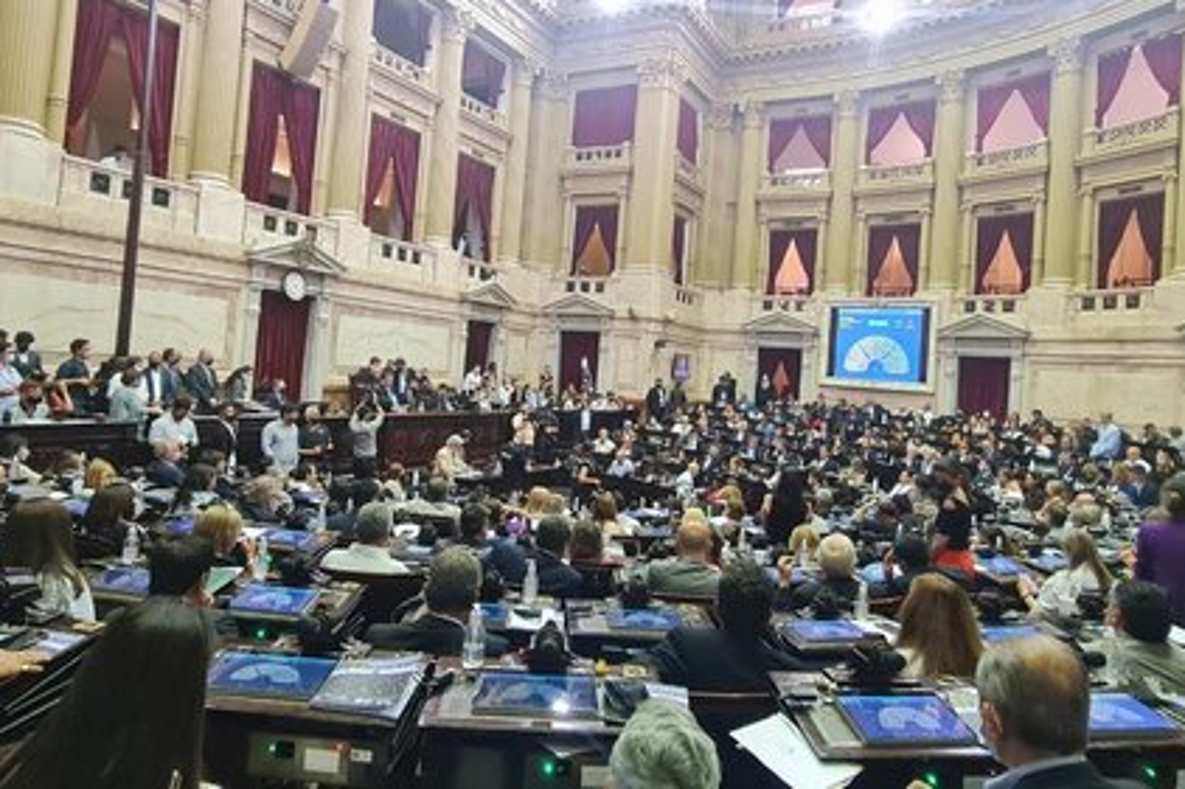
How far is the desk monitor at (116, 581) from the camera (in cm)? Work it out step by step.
Opposite edges: (91, 578), (148, 582)
Physical size ≈ 27.2 cm
Apparent size = √((148 - 91)² + (582 - 578)²) = 57 px
Focal length ≈ 820 px
Distance from the camera = focal length · physical size / apparent size = 820 · 27.2 / 57 = 391.3 cm
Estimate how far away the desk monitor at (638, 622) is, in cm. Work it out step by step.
Opposite edges: (606, 622), (680, 621)
Physical size ≈ 33.8 cm
Apparent size = √((680 - 606)² + (622 - 621)²) = 74 px
Distance from the camera = focal length · physical size / apparent size = 820 · 33.8 / 74 = 374.5 cm
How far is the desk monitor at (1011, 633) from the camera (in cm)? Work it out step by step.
Opposite edges: (981, 635), (1041, 632)
Physical size ≈ 28.5 cm
Apparent size = √((1041 - 981)² + (635 - 632)²) = 60 px
Distance from the camera = focal length · physical size / apparent size = 820 · 28.5 / 60 = 389.5 cm
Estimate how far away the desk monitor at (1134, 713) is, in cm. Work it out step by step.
Opposite edges: (1088, 730), (1180, 730)
Physical size ≈ 30.2 cm
Apparent size = 1180 - 1088 = 92 px
Distance from the camera = focal length · physical size / apparent size = 820 · 30.2 / 92 = 269.2 cm
